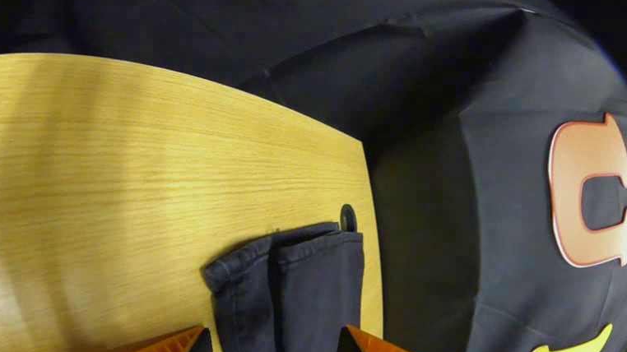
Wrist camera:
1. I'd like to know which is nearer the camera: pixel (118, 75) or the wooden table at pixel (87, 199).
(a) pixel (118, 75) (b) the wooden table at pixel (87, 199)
b
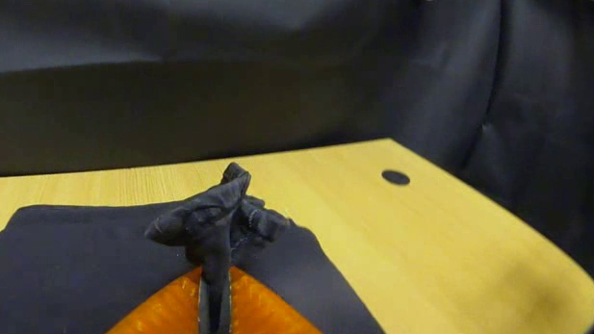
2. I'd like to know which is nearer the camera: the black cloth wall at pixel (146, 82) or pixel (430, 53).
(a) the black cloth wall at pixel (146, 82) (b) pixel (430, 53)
a
